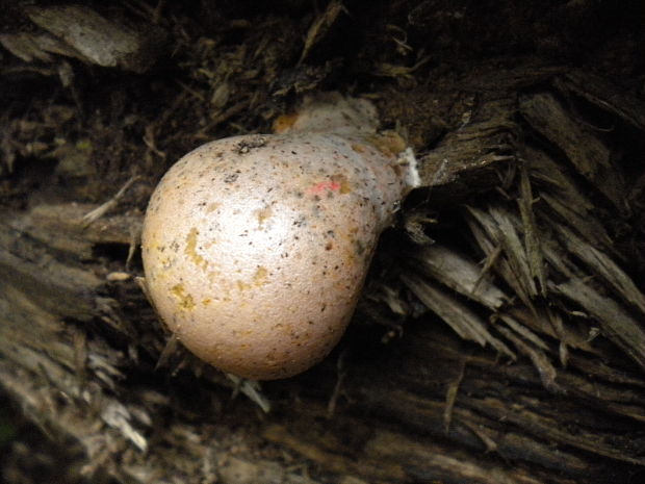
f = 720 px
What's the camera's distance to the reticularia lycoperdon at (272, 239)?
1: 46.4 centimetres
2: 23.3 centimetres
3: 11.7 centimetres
3

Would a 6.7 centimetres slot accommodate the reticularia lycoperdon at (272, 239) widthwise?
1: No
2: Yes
2

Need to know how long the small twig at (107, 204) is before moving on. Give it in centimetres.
1.6 centimetres

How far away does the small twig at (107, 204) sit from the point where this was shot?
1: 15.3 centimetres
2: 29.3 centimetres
1

